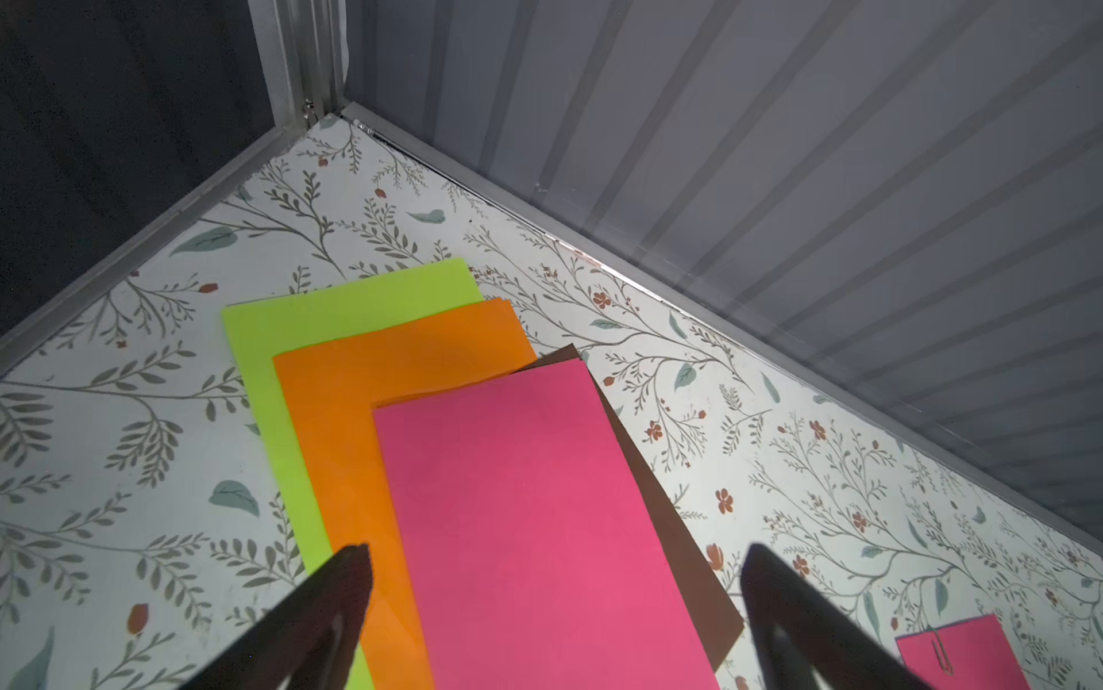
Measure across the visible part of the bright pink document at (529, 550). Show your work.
Real span ≈ 15.1 cm
Edges: (411, 578), (651, 522)
Span in the image = √((651 − 411)² + (578 − 522)²) = 246 px
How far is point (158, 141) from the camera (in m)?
0.24
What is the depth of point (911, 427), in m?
0.46
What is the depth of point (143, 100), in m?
0.23
